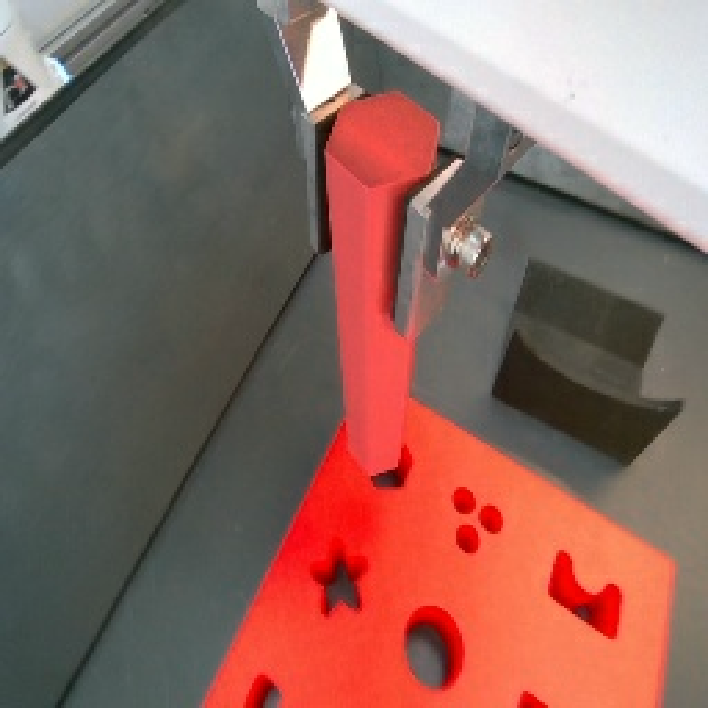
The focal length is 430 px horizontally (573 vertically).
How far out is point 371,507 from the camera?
302 millimetres

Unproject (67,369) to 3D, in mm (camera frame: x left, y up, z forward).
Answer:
(201, -7, 310)

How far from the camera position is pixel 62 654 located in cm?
29.9

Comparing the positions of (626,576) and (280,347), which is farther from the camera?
(280,347)

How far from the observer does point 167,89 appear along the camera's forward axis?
1.208ft

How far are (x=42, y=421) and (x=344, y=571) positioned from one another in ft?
0.745

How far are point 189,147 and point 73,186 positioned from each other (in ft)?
0.322

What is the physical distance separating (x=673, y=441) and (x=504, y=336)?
0.154 metres

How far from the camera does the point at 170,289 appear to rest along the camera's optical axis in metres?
0.361

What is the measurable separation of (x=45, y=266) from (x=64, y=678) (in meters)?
0.218

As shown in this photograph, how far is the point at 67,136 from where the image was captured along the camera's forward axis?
12.53 inches

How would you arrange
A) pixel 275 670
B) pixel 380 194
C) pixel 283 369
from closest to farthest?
pixel 380 194 < pixel 275 670 < pixel 283 369

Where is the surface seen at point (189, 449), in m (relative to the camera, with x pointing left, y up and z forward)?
(0.132, -0.059, 0.365)

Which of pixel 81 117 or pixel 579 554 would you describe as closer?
pixel 579 554

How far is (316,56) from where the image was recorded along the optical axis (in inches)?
4.86

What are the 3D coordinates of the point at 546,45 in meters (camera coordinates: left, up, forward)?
(-0.033, 0.038, 0.070)

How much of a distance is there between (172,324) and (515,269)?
34.1 cm

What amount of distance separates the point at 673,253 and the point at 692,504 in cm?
21.9

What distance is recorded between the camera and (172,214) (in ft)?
1.200

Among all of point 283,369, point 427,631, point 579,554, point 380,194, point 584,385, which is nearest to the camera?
point 380,194

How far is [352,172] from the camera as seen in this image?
4.63 inches

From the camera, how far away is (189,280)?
372mm

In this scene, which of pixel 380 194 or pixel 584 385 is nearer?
pixel 380 194
